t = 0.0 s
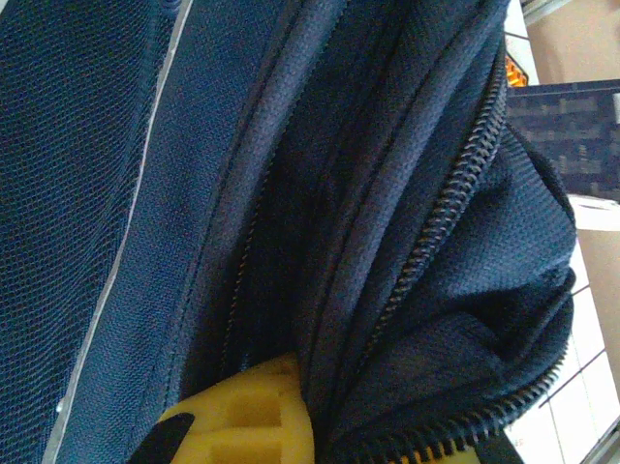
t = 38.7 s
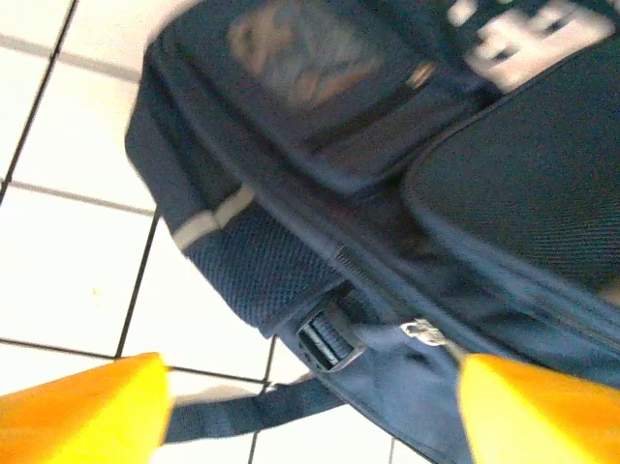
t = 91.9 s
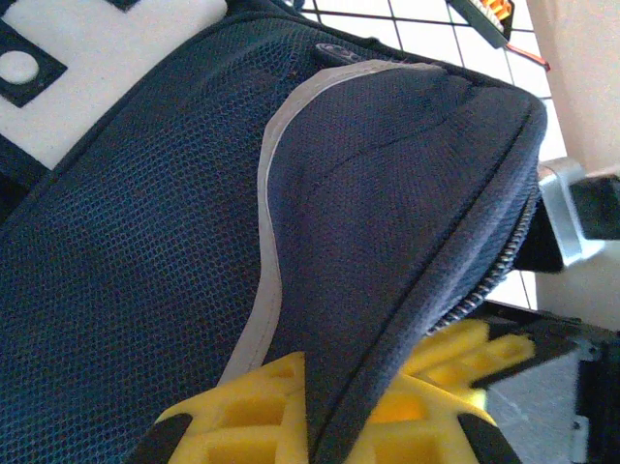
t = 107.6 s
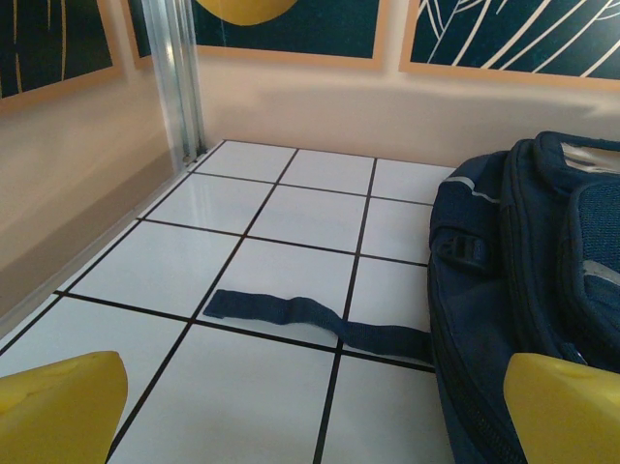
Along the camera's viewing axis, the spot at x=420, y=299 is 11.0 in out.
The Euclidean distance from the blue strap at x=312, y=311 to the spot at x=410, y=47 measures 12.5 in.
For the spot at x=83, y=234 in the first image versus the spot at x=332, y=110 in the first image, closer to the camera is the spot at x=332, y=110 in the first image.
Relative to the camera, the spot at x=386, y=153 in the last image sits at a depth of 19.0 in.
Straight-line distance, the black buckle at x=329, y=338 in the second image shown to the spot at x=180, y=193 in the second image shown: 4.8 in.
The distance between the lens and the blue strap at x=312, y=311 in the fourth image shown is 10.2 in.
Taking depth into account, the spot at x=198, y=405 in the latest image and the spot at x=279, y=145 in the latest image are 14.5 in apart.
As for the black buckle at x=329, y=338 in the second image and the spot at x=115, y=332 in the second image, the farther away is the spot at x=115, y=332 in the second image.
